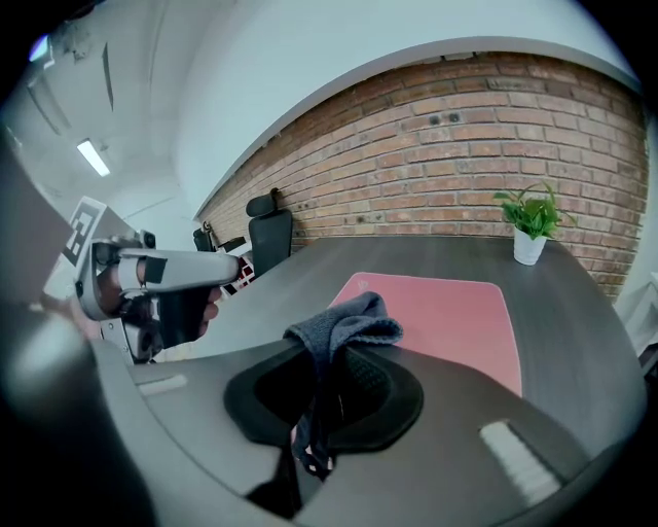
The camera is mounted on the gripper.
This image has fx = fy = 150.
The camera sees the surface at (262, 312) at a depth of 433 mm.
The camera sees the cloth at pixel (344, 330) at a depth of 92 mm.
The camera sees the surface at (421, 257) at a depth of 467 mm.
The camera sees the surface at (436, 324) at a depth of 252 mm.
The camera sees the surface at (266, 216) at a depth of 1039 mm.
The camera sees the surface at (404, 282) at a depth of 388 mm.
